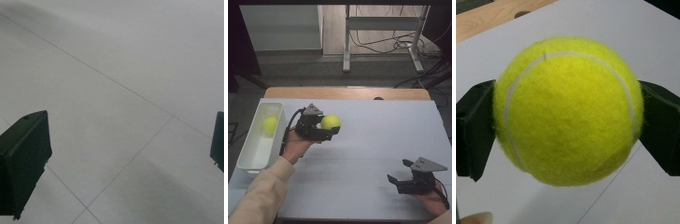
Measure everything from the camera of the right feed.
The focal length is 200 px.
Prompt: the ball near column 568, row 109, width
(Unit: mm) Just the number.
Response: 68

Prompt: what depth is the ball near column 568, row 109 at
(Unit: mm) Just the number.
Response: 77

